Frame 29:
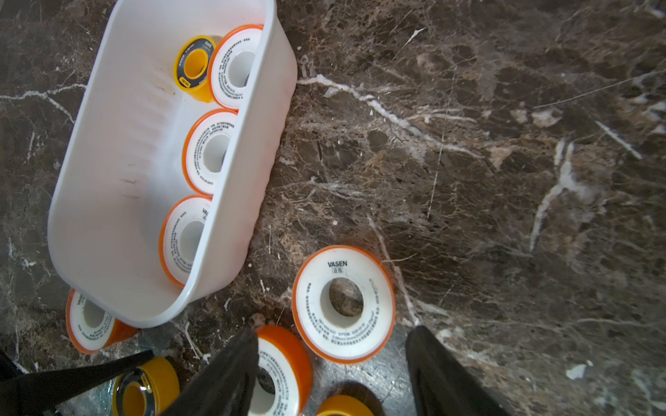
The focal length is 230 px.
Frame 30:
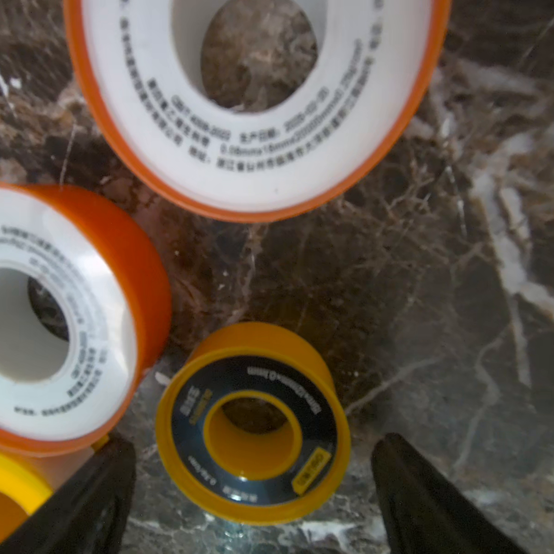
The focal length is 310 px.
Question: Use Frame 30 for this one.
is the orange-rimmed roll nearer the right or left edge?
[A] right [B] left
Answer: B

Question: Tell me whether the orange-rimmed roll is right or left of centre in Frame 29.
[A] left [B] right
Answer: A

